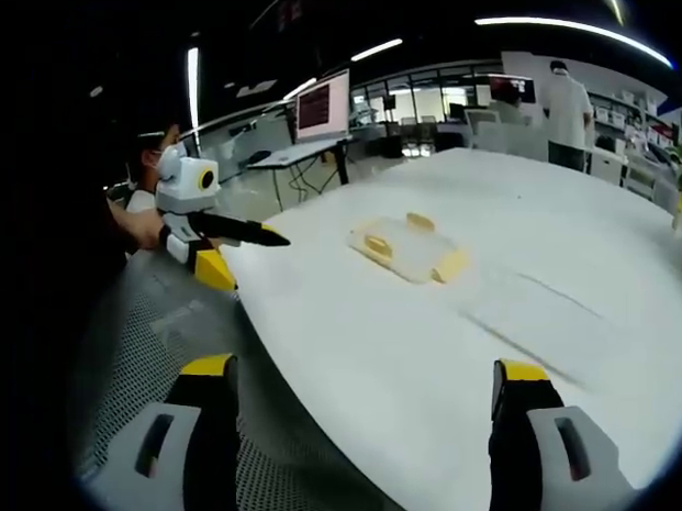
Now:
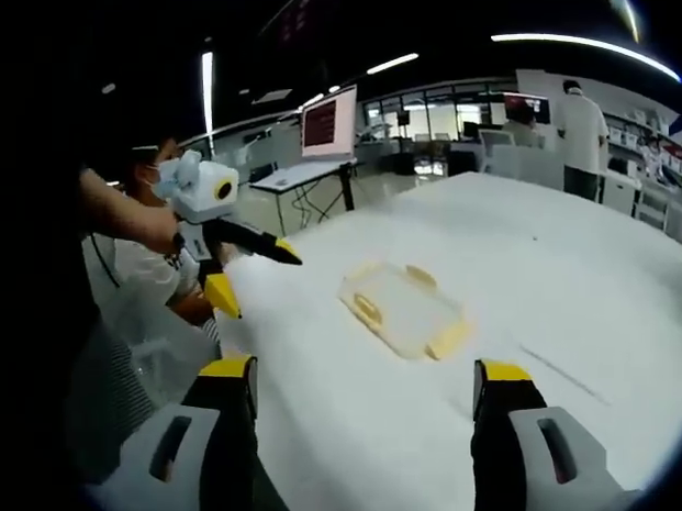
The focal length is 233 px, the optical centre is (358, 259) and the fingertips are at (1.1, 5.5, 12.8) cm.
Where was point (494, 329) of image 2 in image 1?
[491, 260]
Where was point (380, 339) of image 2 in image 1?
[390, 270]
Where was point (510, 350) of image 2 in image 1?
[508, 277]
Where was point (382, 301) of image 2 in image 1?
[389, 244]
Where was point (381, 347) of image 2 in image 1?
[391, 277]
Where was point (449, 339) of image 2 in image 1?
[452, 267]
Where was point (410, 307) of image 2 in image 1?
[414, 246]
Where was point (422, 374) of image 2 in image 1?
[430, 294]
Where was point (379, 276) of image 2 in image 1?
[384, 226]
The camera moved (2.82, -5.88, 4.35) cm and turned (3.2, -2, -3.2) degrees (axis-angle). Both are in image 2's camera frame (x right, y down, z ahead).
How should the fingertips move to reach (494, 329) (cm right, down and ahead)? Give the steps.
Match in image 1: (491, 260)
Lens distortion: too large to triangulate
Depth ≈ 24.4 cm
Right of the camera ≈ 16.8 cm
Down from the camera ≈ 8.6 cm
Offset = (right, down, depth) - fingertips = (16.8, 8.6, 24.4) - (1.1, 5.5, 12.8) = (15.7, 3.1, 11.6) cm
Between the fingers? no
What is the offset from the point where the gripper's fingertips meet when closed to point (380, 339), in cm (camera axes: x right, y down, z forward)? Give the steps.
Match in image 1: (390, 270)
Lens distortion: small
With the camera's turn undone = (390, 270) rotated by (-3.2, 2, 3.2) degrees = (397, 285)
Disparity in y = 285 - 339 = -54 px
Pixels from centre = 285 - 259 = 26 px
Depth = (focal length × move down - pixels from centre × move ahead) / disparity = (233 × (-5.88) - 26 × 4.35) / (-54) = (-1370.04 - 113.1) / (-54) = -1483.14 / (-54) = 27.5 cm
Right of the camera ≈ 2.7 cm
Down from the camera ≈ 9.8 cm
Offset = (right, down, depth) - fingertips = (2.7, 9.8, 27.5) - (1.1, 5.5, 12.8) = (1.6, 4.3, 14.7) cm
Between the fingers? no
